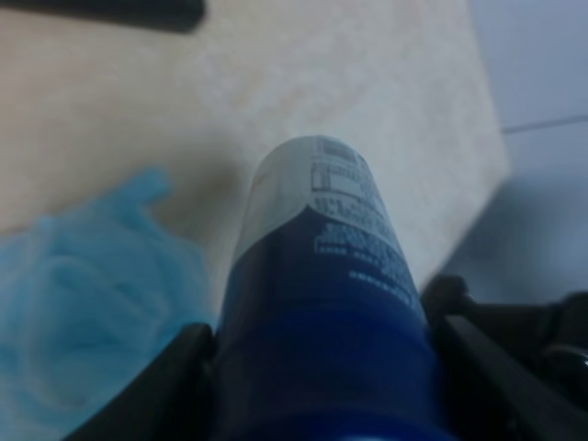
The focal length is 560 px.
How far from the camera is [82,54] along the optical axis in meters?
0.337

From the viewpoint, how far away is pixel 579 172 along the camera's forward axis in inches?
31.39

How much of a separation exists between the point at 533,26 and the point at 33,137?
665 mm

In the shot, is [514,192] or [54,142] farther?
[514,192]

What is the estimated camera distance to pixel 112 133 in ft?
1.147

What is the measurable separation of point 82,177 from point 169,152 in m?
0.065

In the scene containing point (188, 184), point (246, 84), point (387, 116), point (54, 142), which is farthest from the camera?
point (387, 116)

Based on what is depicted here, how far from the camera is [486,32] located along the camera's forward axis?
76.6 cm

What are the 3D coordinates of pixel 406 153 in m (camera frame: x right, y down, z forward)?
(0.123, -0.069, 0.604)

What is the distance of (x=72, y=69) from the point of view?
33.2 centimetres

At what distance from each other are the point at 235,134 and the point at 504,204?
1.701 ft

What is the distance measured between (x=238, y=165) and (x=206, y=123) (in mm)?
41

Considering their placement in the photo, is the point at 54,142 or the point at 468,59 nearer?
the point at 54,142

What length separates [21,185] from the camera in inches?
11.92

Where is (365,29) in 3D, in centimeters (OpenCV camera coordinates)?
(7.2, -18.7, 56.1)

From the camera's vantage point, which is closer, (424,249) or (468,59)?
(424,249)

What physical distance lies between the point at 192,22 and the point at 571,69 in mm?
563

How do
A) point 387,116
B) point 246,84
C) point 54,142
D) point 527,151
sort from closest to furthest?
point 54,142
point 246,84
point 387,116
point 527,151

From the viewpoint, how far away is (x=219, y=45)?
0.420 m

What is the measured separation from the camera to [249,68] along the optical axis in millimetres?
441

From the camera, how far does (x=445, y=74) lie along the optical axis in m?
0.677

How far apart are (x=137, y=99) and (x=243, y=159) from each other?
9.6 cm

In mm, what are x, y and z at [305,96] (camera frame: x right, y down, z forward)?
(11, -106, 490)
